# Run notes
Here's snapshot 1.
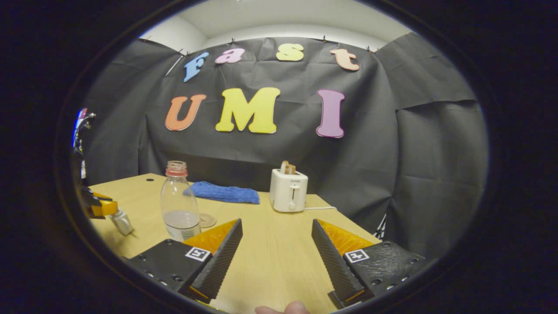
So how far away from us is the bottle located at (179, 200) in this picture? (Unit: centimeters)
16 centimetres
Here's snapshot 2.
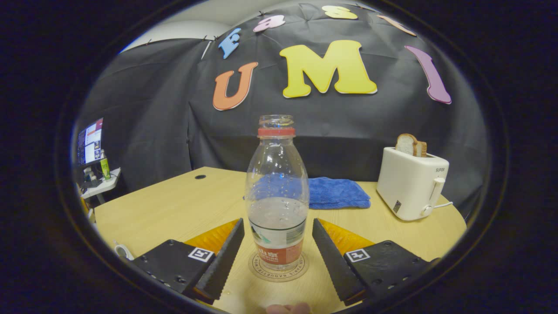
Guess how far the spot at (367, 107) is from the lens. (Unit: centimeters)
41 centimetres
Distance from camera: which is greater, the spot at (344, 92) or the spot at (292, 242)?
the spot at (344, 92)
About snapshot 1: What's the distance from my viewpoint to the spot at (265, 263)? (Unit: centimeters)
24 centimetres
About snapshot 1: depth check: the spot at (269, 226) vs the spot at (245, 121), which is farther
the spot at (245, 121)
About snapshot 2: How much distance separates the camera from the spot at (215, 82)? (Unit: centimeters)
63 centimetres
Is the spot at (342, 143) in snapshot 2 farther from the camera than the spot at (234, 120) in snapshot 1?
no
